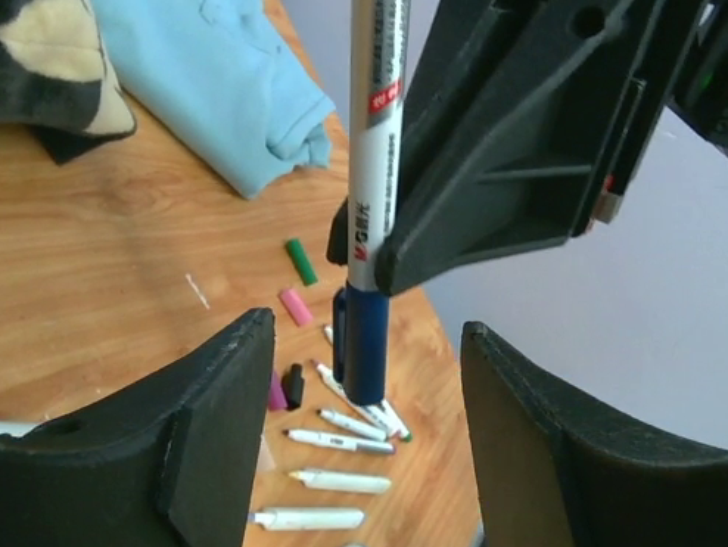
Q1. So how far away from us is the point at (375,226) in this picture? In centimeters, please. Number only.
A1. 12.3

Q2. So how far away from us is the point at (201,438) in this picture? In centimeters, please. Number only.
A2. 9.0

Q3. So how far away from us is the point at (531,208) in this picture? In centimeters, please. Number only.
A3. 17.5

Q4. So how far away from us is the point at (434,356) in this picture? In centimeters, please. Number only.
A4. 65.4

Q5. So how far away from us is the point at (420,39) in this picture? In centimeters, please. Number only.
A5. 73.1

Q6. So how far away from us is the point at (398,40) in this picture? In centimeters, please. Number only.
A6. 10.1

